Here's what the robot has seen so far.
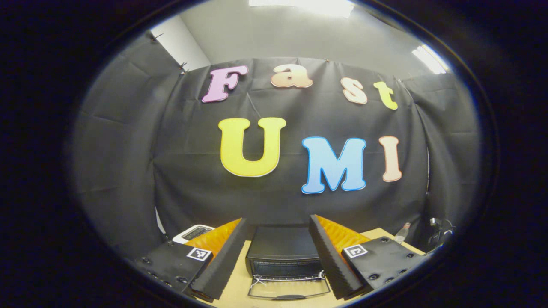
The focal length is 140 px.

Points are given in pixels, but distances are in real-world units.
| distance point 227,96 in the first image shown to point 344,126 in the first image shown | 728 millimeters. |
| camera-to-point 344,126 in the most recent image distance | 677 millimeters. |
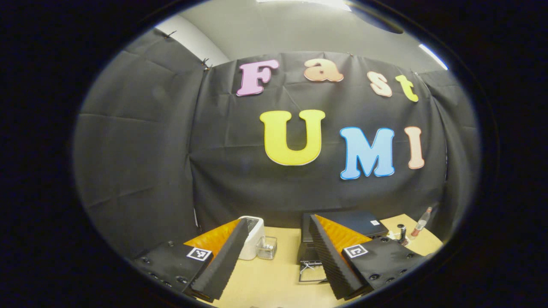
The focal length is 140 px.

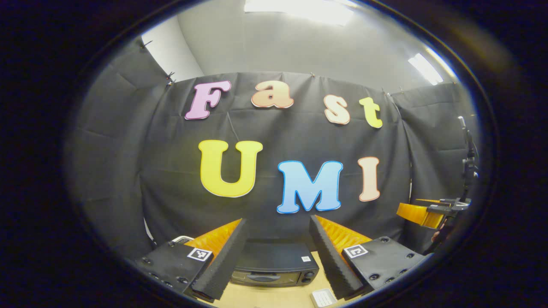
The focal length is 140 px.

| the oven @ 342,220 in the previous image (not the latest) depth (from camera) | 470 millimeters. |
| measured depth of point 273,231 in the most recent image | 651 millimeters. |
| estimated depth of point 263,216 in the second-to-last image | 762 millimeters. |
